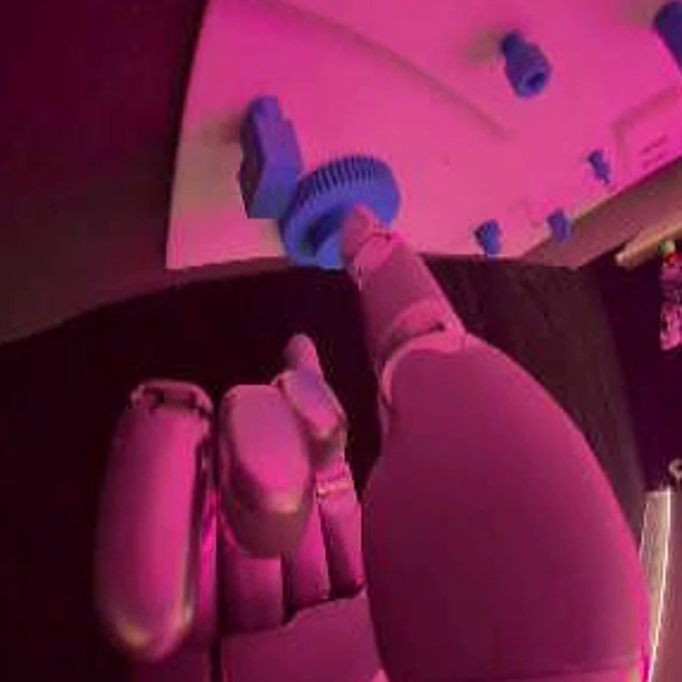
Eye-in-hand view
**Relative to the camera, is point <124, 257> farther off than point <554, 219>? Reply YES or NO.**
NO

**Relative to the camera, is point <177, 205> farther off than point <638, 333>? Reply YES or NO.**
NO

**Relative to the camera, is point <616, 450> farther off than point <573, 112>? Reply YES or NO.**
YES

**Tell me the distance from the viewpoint to point <341, 122>. Use millimeters. No need to be exact.**
118 millimeters

**Now find how far point <616, 450> is from point <573, 112>. Use millimeters. No need to be exact.**
2143 millimeters

